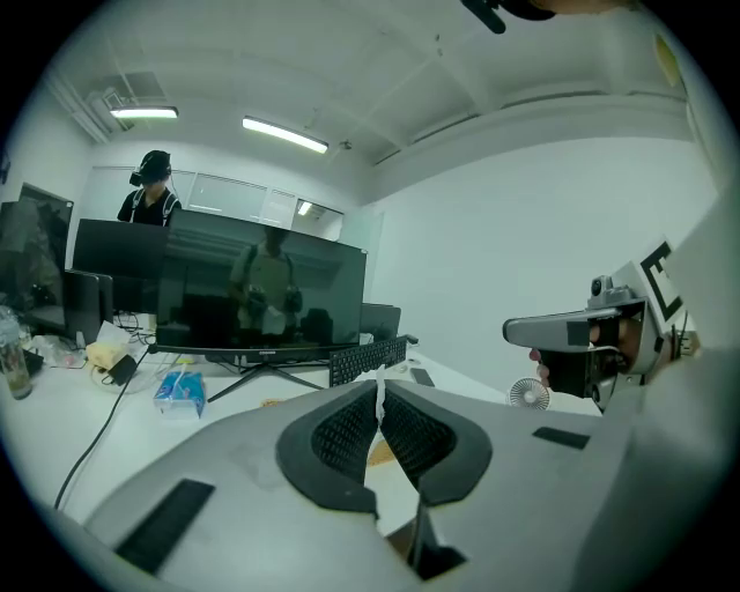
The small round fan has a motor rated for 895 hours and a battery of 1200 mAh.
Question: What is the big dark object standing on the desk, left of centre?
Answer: A computer monitor

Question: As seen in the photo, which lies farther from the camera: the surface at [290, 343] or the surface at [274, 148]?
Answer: surface at [274, 148]

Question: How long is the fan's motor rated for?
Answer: 895 hours

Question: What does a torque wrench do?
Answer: It tightens a fastener to a chosen amount of turning force.

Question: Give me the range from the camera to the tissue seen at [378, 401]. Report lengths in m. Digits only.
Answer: 0.10

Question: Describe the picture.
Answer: A fisheye view past grey gripper jaws shows a white desk with office items in a white-walled room, another gripper on the right, and a person in dark headgear in the background.

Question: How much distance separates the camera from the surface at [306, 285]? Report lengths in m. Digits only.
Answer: 0.51

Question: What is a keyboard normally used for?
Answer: It is used to type text and commands into a computer.

